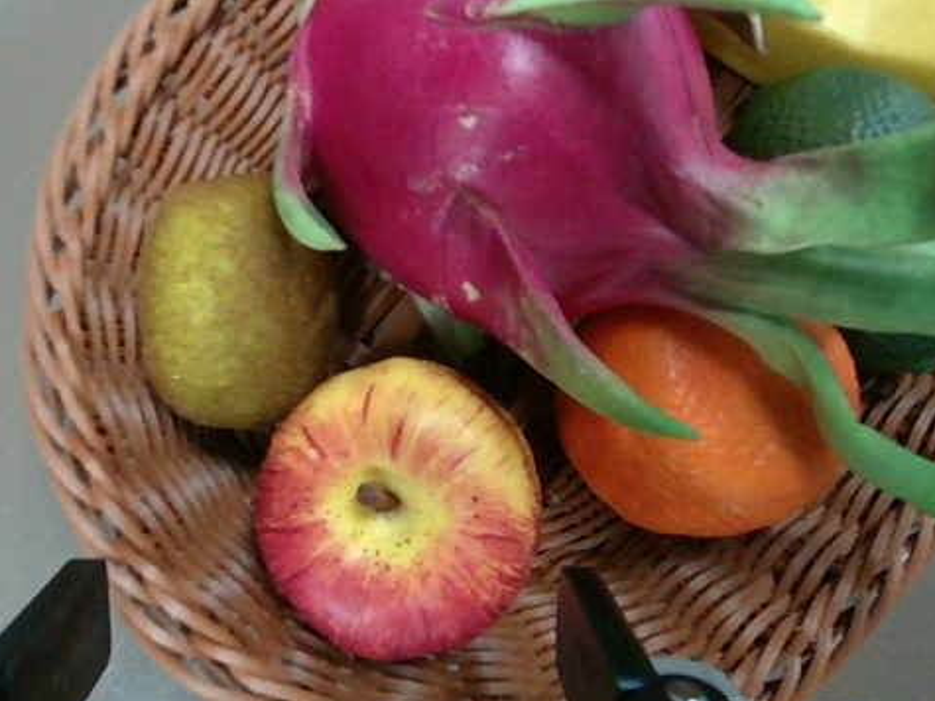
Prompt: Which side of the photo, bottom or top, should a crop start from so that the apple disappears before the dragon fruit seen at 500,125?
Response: bottom

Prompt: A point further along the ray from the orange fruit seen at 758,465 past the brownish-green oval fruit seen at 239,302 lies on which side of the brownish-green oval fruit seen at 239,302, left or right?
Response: left

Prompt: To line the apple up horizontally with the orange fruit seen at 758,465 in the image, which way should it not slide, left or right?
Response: left

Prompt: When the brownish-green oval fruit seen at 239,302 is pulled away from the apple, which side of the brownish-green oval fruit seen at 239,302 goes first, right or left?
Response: left

